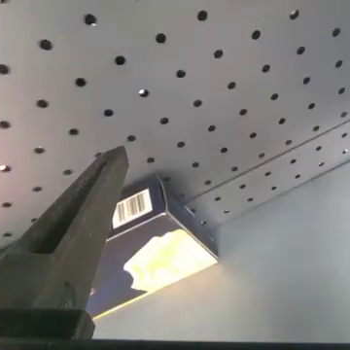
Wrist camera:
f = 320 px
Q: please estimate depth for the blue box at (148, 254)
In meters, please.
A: Approximately 0.239 m.
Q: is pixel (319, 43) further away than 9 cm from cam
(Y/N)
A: Y
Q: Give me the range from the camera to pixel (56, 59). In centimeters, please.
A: It's roughly 16.2 cm from the lens.
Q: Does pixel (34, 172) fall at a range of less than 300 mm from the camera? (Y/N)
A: Y
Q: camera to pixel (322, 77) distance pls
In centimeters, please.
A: 20.2 cm.
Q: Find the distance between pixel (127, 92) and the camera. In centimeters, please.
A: Looks like 18.2 cm.
